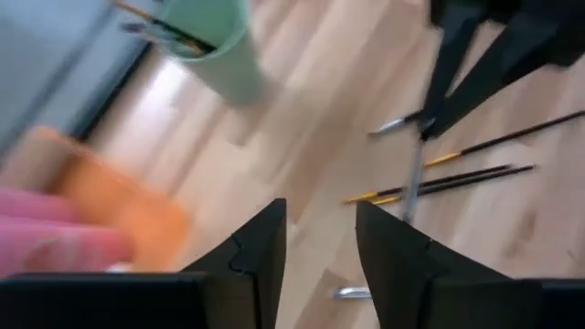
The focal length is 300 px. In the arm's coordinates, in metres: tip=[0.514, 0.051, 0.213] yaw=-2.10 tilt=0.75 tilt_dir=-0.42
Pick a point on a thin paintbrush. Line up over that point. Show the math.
Thin paintbrush: at (440, 187)
Going straight down, the gripper lands at: (327, 263)
Offset right in the image: about 0.112 m
Offset up in the image: about 0.066 m
Image right, in the arm's axes = (cos(yaw), sin(yaw)) = (cos(-2.10), sin(-2.10)) = (-0.505, -0.863)
Image up, in the arm's axes = (-sin(yaw), cos(yaw)) = (0.863, -0.505)
Move = offset right * image right + offset up * image up = 0.112 * (-0.505, -0.863) + 0.066 * (0.863, -0.505) = (0.000, -0.130) m
New position = tip + move = (0.514, 0.051) + (0.000, -0.130) = (0.514, -0.079) m
Length of the move = sqrt(0.000^2 + (-0.130)^2) = 0.130 m
Lined up before moving (within 0.02 m)? 0.130 >= 0.02, so no
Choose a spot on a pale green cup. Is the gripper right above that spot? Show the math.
Pale green cup: at (214, 19)
Going straight down, the gripper lands at: (327, 263)
Offset right in the image: about -0.097 m
Offset up in the image: about 0.220 m
Image right, in the arm's axes = (cos(yaw), sin(yaw)) = (cos(-2.10), sin(-2.10)) = (-0.505, -0.863)
Image up, in the arm's axes = (-sin(yaw), cos(yaw)) = (0.863, -0.505)
Move = offset right * image right + offset up * image up = -0.097 * (-0.505, -0.863) + 0.220 * (0.863, -0.505) = (0.239, -0.027) m
New position = tip + move = (0.514, 0.051) + (0.239, -0.027) = (0.753, 0.024) m
Length of the move = sqrt(0.239^2 + (-0.027)^2) = 0.241 m
Lined up (within 0.02 m)? 0.241 >= 0.02, so no
